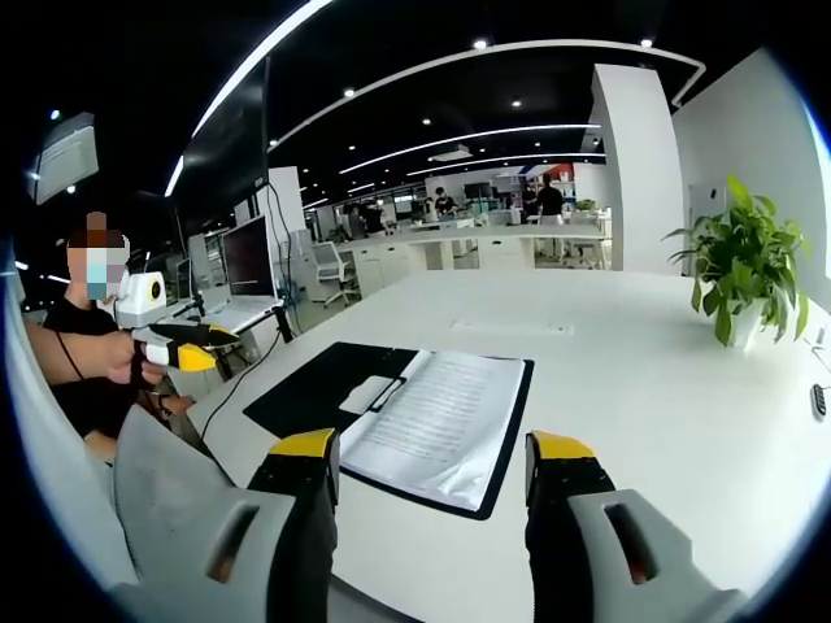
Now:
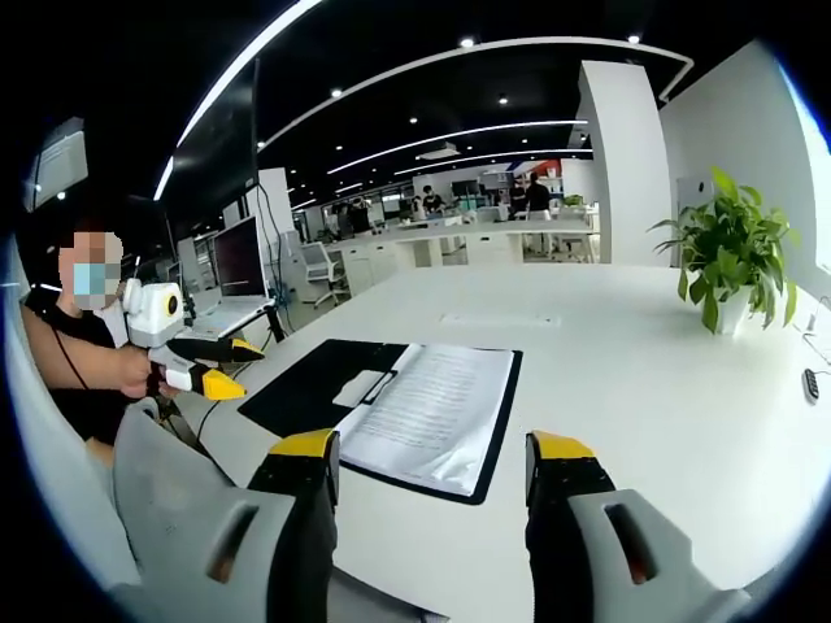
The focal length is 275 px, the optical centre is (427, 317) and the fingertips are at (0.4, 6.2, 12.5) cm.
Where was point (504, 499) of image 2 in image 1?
[509, 512]
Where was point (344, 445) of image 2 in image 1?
[349, 454]
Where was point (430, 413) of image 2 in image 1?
[438, 423]
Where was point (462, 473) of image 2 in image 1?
[469, 488]
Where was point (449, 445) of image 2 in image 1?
[457, 458]
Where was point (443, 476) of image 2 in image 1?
[449, 491]
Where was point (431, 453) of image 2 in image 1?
[439, 466]
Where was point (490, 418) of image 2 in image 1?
[499, 431]
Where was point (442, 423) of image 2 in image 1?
[450, 434]
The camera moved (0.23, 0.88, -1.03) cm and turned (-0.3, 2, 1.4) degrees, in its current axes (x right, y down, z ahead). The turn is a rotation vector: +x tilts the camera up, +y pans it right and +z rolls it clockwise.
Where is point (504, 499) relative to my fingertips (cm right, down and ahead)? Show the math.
Same point in image 1: (509, 512)
Lens distortion: too large to triangulate
Estimated depth ~ 23.2 cm
Right of the camera ~ 8.0 cm
Down from the camera ~ 18.9 cm
Offset = (right, down, depth) - fingertips = (8.0, 18.9, 23.2) - (0.4, 6.2, 12.5) = (7.6, 12.7, 10.7) cm
Between the fingers? no
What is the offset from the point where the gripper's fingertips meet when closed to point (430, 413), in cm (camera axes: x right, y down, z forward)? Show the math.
Same point in image 1: (438, 423)
Lens distortion: small
Corrected for the turn = (438, 423) rotated by (0.3, -2, -1.4) degrees = (431, 421)
Shift in y = 421 - 413 = 8 px, too small to triangulate
Estimated depth ~ 36.6 cm
Right of the camera ~ 0.4 cm
Down from the camera ~ 13.4 cm
Offset = (right, down, depth) - fingertips = (0.4, 13.4, 36.6) - (0.4, 6.2, 12.5) = (0.0, 7.2, 24.1) cm
Between the fingers? no
